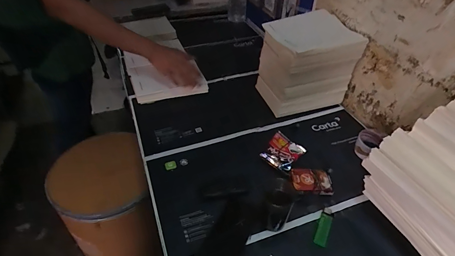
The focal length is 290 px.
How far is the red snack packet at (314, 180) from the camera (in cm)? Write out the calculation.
Edges: (291, 180), (332, 182)
Physical size ≈ 9.3 cm
Apparent size = √((332 - 291)² + (182 - 180)²) = 41 px
Depth = focal length × physical size / apparent size = 290 × 9.3 / 41 = 65.8 cm
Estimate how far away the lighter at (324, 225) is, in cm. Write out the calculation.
Edges: (329, 208), (318, 245)
Physical size ≈ 7.8 cm
Apparent size = √((329 - 318)² + (245 - 208)²) = 39 px
Depth = focal length × physical size / apparent size = 290 × 7.8 / 39 = 58.0 cm
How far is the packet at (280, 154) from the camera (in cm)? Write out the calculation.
Edges: (269, 141), (296, 161)
Physical size ≈ 8.4 cm
Apparent size = √((296 - 269)² + (161 - 141)²) = 34 px
Depth = focal length × physical size / apparent size = 290 × 8.4 / 34 = 71.6 cm
